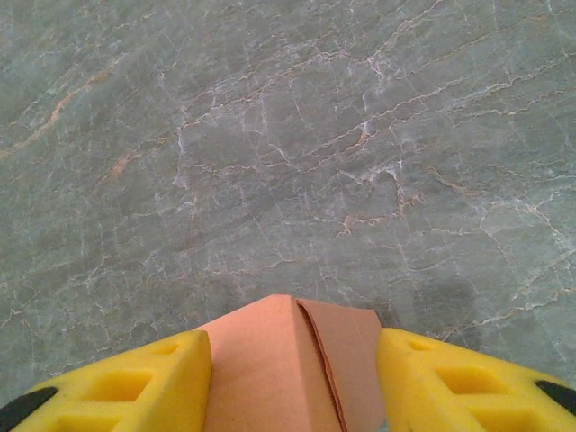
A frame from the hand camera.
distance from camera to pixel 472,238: 174 millimetres.
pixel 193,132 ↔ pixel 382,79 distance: 137 millimetres.
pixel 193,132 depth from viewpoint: 259 millimetres.
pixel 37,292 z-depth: 285 millimetres.
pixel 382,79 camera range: 212 millimetres.
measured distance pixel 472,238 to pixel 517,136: 57 millimetres.
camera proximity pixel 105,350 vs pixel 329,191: Pixel 329,191.
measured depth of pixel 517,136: 177 millimetres.
